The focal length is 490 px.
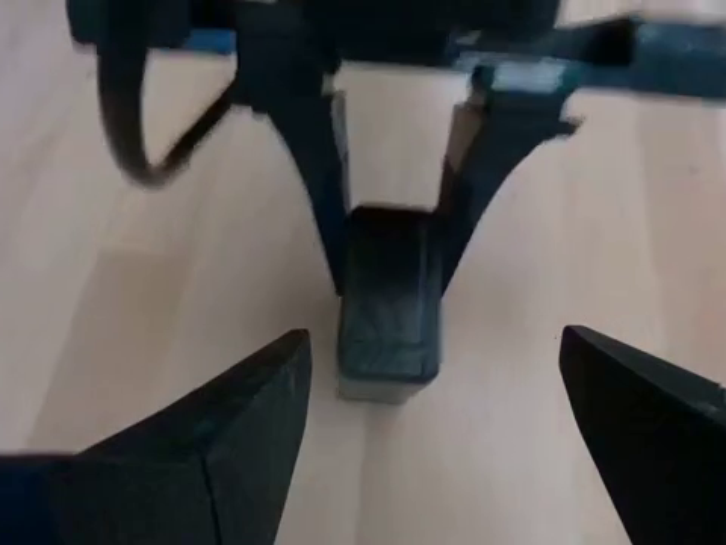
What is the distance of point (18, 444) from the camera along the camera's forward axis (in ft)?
0.694

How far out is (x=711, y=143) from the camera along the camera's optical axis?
0.279 meters

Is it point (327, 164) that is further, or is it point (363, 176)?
point (363, 176)

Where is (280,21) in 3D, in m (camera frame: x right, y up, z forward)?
(-0.022, 0.067, 0.131)

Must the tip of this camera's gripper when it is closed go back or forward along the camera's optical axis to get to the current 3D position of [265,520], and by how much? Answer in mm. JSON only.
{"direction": "back", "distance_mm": 29}

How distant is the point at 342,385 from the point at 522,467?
100 millimetres

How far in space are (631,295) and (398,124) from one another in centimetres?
15.6

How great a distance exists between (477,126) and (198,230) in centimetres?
16.3

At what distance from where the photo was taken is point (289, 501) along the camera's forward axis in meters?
0.202

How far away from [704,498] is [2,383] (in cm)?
26.0

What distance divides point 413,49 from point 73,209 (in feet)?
0.669

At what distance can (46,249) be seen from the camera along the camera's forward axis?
0.249 meters

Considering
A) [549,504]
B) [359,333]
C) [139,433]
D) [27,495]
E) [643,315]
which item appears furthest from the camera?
[643,315]

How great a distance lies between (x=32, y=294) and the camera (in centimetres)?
24.0

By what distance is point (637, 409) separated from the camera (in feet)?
0.249

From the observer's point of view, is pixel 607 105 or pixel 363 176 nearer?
pixel 363 176

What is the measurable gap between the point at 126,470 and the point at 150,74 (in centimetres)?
30.4

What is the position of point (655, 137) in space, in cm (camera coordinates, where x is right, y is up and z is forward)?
(17.4, 8.0, 28.1)

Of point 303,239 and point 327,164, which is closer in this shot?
point 327,164

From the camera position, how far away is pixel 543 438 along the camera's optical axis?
8.34 inches

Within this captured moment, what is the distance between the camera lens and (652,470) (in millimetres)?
73

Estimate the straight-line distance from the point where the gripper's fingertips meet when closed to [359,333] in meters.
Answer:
0.045

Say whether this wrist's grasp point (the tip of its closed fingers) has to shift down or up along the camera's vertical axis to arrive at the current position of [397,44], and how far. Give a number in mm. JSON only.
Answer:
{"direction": "up", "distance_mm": 85}

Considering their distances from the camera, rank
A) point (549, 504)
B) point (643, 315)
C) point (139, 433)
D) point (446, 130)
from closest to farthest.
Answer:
point (139, 433) < point (549, 504) < point (643, 315) < point (446, 130)

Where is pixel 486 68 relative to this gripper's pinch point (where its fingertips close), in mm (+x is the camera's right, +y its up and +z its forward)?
(21, 79, 34)

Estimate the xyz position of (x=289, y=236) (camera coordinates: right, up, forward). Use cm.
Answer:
(-3.7, 1.8, 25.3)

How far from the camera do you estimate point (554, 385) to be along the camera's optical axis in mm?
222
